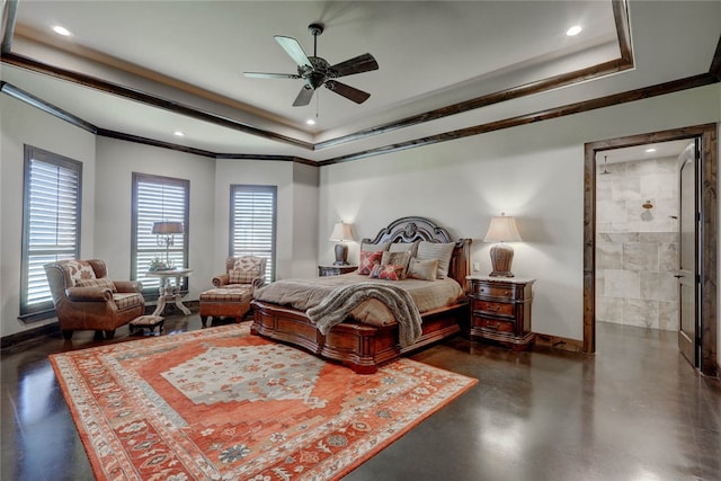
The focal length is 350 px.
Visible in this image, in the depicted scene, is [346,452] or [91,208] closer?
[346,452]

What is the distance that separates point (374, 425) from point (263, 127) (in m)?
4.58

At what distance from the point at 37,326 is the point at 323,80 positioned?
15.2ft

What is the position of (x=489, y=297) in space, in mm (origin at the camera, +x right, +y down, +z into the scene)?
(1586, 706, 4270)

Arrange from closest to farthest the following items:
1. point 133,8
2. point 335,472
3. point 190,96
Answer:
point 335,472
point 133,8
point 190,96

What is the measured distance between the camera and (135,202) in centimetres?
572

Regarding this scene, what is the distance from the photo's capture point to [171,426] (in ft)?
7.58

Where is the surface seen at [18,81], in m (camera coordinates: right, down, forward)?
(-3.61, -1.68, 3.67)

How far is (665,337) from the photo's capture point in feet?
15.7

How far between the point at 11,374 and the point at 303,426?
2924mm

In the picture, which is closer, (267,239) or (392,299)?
(392,299)

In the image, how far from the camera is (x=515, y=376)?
328 centimetres

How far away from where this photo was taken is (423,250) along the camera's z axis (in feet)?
17.0

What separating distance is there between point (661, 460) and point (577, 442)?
417mm

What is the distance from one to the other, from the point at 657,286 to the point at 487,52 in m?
4.67

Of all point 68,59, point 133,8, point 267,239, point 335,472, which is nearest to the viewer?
point 335,472

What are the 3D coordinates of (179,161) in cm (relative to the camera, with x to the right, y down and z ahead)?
(-323, -141, 621)

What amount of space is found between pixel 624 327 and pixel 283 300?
5254 millimetres

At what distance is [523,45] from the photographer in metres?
3.34

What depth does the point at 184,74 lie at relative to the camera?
406cm

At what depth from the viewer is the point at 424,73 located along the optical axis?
3.93 m

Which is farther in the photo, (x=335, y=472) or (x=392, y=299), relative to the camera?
(x=392, y=299)

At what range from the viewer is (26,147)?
4133mm
